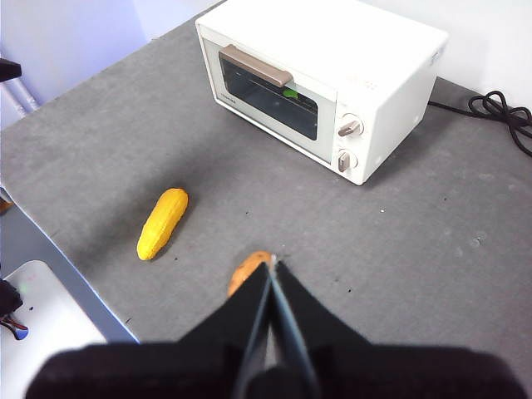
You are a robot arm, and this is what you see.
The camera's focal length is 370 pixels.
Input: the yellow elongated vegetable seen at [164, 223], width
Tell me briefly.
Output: Somewhere near 4.5 cm.
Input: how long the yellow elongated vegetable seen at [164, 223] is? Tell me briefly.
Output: I'd put the yellow elongated vegetable seen at [164, 223] at 13.2 cm.
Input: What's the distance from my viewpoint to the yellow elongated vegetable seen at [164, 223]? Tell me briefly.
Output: Depth: 60.5 cm.
